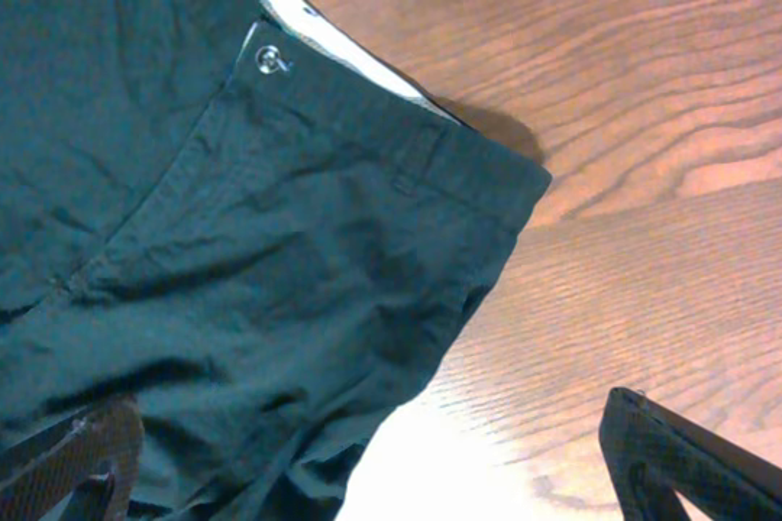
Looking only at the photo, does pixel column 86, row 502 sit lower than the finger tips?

Yes

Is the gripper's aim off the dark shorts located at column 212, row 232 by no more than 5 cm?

No

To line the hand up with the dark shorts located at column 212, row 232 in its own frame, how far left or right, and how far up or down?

10.4 cm to the left; 4.2 cm down

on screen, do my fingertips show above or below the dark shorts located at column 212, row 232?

Below

